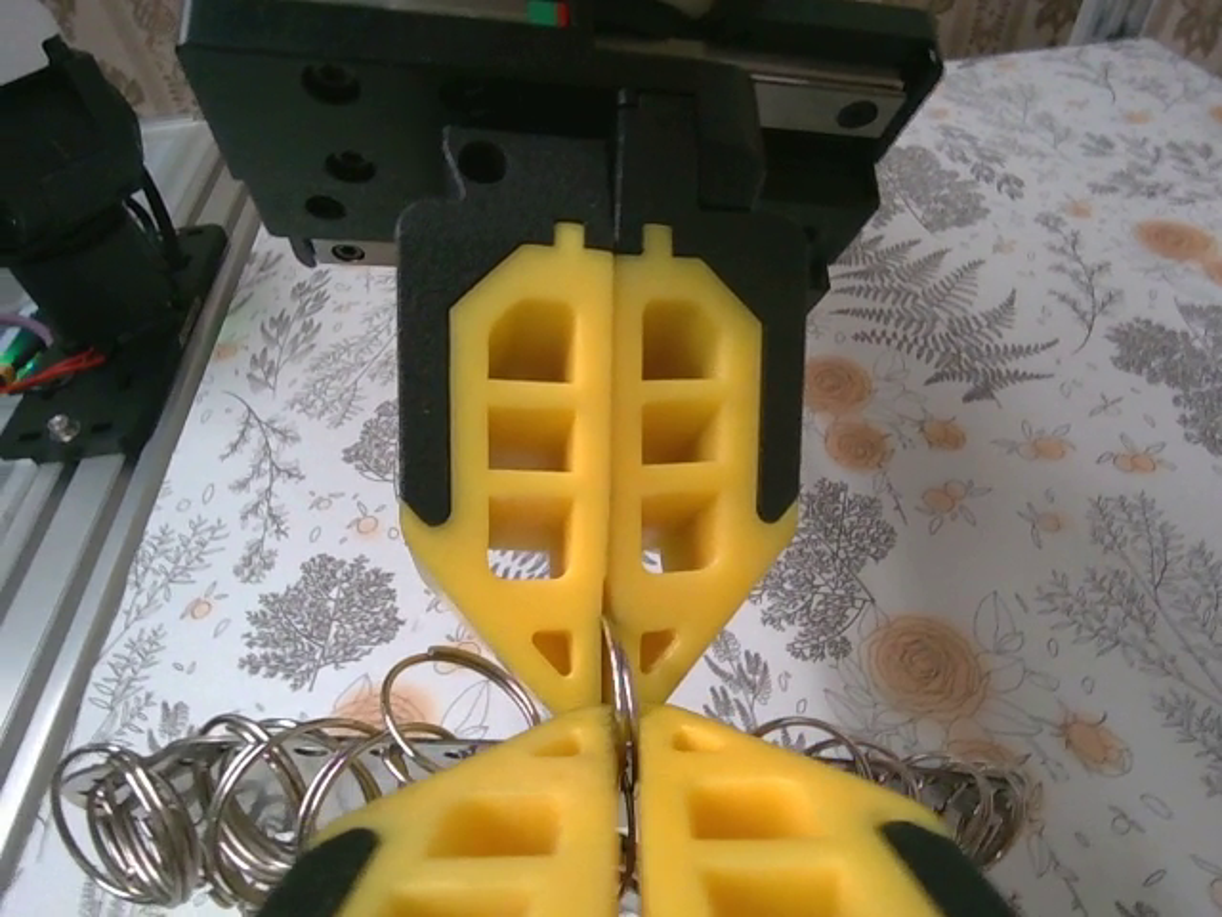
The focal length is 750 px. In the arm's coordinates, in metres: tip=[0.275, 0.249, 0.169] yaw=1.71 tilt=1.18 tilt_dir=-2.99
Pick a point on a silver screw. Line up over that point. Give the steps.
Silver screw: at (62, 428)
Where the gripper would land: below the image
Error right in the image ≈ -0.275 m
Error up in the image ≈ 0.220 m
Image right, in the arm's axes = (cos(yaw), sin(yaw)) = (cos(1.71), sin(1.71)) = (-0.139, 0.990)
Image up, in the arm's axes = (-sin(yaw), cos(yaw)) = (-0.990, -0.139)
Move = error right × image right + error up × image up = -0.275 × (-0.139, 0.990) + 0.220 × (-0.990, -0.139) = (-0.180, -0.303) m
New position = tip + move = (0.275, 0.249) + (-0.180, -0.303) = (0.095, -0.054) m
Distance to move = √((-0.180)² + (-0.303)²) = 0.352 m
Lined up already (within 0.02 m)? 0.352 ≥ 0.02, so no
